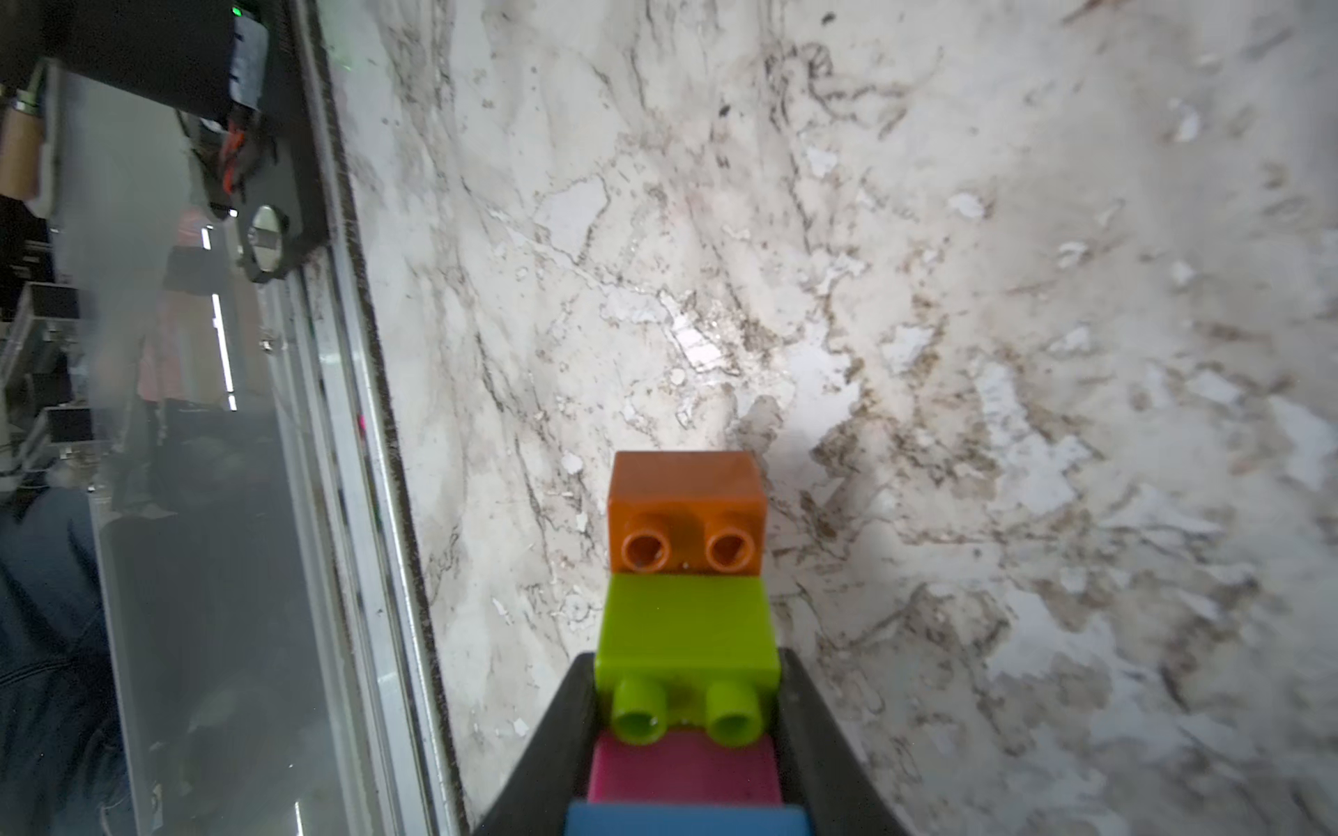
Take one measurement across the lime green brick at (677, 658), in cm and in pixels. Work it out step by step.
Real span ~ 3.1 cm
Edges: (596, 657), (779, 661)
Apparent span = sqrt((779 - 596)**2 + (661 - 657)**2) = 183 px
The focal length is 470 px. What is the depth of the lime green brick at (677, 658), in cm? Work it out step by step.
Distance from the camera = focal length * real span / apparent span = 470 * 3.1 / 183 = 8.0 cm
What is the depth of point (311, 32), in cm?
22.5
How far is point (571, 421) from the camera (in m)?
0.157
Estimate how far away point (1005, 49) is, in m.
0.093
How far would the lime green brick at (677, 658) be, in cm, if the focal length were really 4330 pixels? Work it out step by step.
Distance from the camera = focal length * real span / apparent span = 4330 * 3.1 / 183 = 73.3 cm
